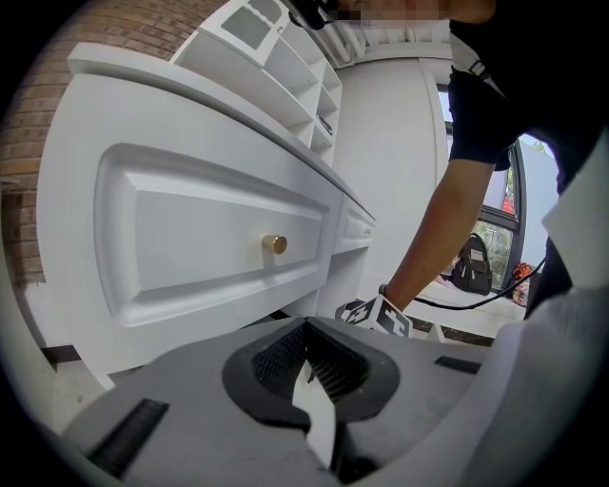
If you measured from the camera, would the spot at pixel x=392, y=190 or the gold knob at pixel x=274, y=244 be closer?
gold knob at pixel x=274, y=244
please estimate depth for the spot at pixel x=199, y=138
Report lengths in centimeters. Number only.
8.4
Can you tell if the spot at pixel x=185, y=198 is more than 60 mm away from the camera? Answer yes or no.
yes
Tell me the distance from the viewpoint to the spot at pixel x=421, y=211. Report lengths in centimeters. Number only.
93.0
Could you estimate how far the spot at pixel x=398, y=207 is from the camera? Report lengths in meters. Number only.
1.017
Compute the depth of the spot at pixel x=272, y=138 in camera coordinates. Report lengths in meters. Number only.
0.142
